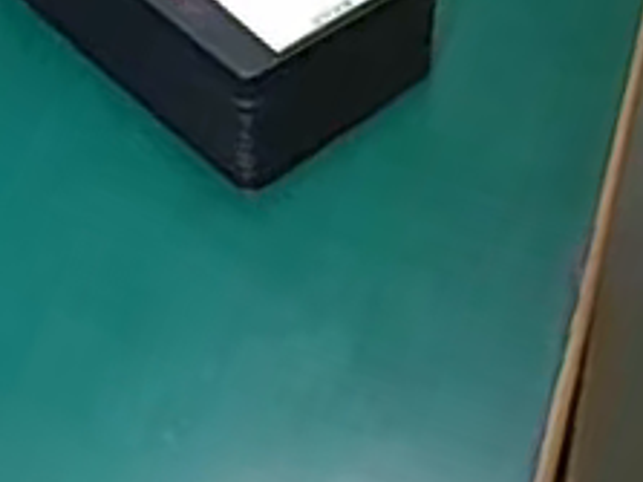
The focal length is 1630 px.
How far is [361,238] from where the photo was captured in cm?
58.5

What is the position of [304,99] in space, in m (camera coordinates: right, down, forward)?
(-0.006, -0.050, 0.575)

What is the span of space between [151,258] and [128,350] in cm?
3.6

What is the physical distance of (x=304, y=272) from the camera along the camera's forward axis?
22.70 inches

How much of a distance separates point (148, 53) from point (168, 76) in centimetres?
1.1

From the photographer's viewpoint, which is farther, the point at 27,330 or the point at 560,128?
the point at 560,128

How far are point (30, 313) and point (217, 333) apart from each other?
0.215 ft

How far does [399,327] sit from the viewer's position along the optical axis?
0.579 meters

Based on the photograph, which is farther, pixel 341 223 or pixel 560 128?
pixel 560 128

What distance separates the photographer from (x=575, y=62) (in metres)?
0.677

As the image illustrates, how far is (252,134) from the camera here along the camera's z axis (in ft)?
1.882

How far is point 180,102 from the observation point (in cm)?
58.6

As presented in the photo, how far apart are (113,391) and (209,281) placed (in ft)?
0.171

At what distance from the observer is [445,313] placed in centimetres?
58.5

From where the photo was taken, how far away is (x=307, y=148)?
0.591 m

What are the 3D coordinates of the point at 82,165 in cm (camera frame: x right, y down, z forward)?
(-8.8, -2.8, 59.5)

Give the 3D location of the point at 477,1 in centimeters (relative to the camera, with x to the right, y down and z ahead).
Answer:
(6.3, -9.7, 66.7)

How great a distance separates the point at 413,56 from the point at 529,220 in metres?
0.074

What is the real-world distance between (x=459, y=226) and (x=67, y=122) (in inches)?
5.92

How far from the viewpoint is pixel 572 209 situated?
0.620m
